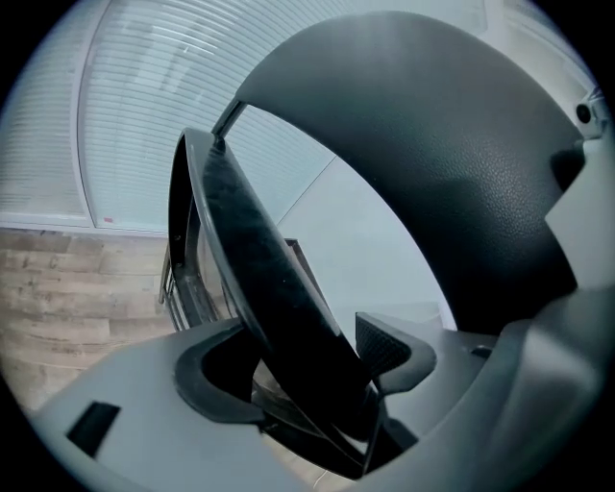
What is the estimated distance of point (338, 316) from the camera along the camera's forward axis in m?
1.094

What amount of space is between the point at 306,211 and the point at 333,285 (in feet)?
1.914

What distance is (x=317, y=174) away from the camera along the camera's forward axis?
81.4cm

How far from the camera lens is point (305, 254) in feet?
3.843

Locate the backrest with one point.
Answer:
(453, 183)

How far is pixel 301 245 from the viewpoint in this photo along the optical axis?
1173 mm

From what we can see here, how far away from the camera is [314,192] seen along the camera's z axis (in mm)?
907

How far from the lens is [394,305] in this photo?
775 millimetres

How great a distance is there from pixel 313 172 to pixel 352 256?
0.557 m

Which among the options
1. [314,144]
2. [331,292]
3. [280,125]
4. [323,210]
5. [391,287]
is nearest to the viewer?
[280,125]

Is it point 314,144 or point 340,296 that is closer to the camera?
point 314,144

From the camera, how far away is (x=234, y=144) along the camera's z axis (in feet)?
1.580

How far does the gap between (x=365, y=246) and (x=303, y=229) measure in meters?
0.495

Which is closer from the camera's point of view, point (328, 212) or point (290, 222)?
point (328, 212)

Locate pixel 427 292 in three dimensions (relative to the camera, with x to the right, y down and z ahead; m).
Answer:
(0.650, 0.260, 0.642)

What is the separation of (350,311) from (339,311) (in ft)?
0.329

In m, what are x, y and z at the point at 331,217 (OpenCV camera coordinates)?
(0.144, -0.175, 0.897)

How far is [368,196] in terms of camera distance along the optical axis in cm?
72.4
